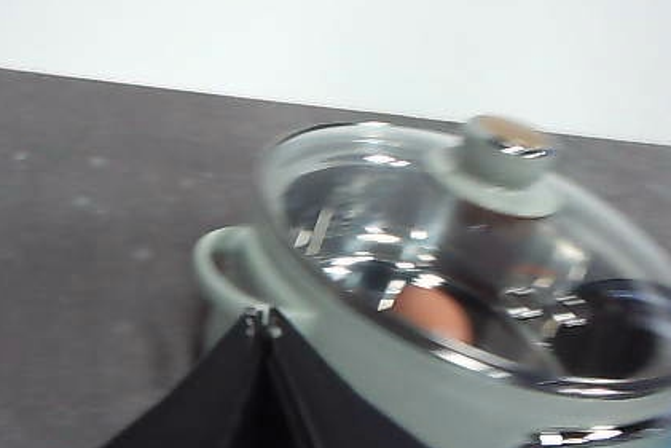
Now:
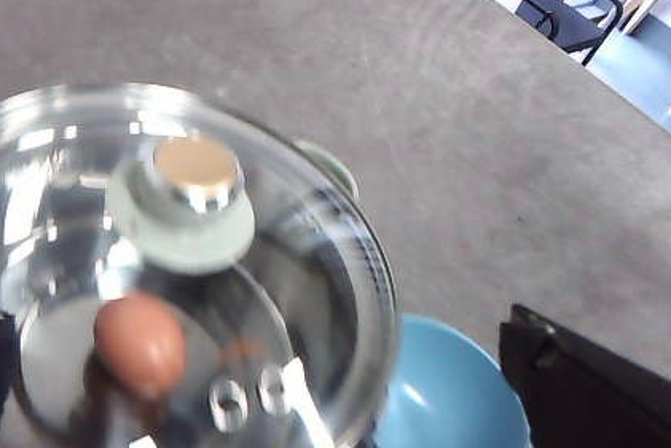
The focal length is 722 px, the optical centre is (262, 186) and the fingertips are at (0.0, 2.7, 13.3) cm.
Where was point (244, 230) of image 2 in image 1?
[550, 200]
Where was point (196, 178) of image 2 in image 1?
[512, 136]
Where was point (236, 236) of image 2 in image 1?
[542, 201]
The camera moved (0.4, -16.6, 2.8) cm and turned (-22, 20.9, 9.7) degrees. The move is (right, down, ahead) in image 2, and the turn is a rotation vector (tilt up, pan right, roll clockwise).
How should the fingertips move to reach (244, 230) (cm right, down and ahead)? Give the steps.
In image 1: (550, 200)
Lens distortion: small
Corrected for the turn = (550, 200) rotated by (22, -20.9, -9.7) degrees = (256, -110)
Shift in y = -110 - 230 = -340 px
Pixels from centre = -110 - 186 = -296 px
Depth = (focal length × move down - pixels from centre × move ahead) / shift = (722 × (-16.6) - (-296) × 2.8) / (-340) = (-11985.2 - (-828.8)) / (-340) = -11156.4 / (-340) = 32.8 cm
Right of the camera = (x - centre x) × depth / focal length = (244 - 262) × 32.8 / 722 = -0.8 cm
Down from the camera = (y - centre y) × depth / focal length = (230 - 186) × 32.8 / 722 = 2.0 cm
Offset = (right, down, depth) - fingertips = (-0.8, 2.0, 32.8) - (0.0, 2.7, 13.3) = (-0.8, -0.7, 19.5) cm
Would the fingertips close on that exact spot? no
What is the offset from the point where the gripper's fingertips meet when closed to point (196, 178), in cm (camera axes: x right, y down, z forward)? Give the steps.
In image 1: (512, 136)
Lens distortion: small
Corrected for the turn = (512, 136) rotated by (22, -20.9, -9.7) degrees = (212, -178)
Shift in y = -178 - 178 = -356 px
Pixels from centre = -178 - 186 = -364 px
Depth = (focal length × move down - pixels from centre × move ahead) / shift = (722 × (-16.6) - (-364) × 2.8) / (-356) = (-11985.2 - (-1019.2)) / (-356) = -10966 / (-356) = 30.8 cm
Right of the camera = (x - centre x) × depth / focal length = (196 - 262) × 30.8 / 722 = -2.8 cm
Down from the camera = (y - centre y) × depth / focal length = (178 - 186) × 30.8 / 722 = -0.3 cm
Offset = (right, down, depth) - fingertips = (-2.8, -0.3, 30.8) - (0.0, 2.7, 13.3) = (-2.8, -3.0, 17.5) cm
Would the fingertips close on that exact spot? no
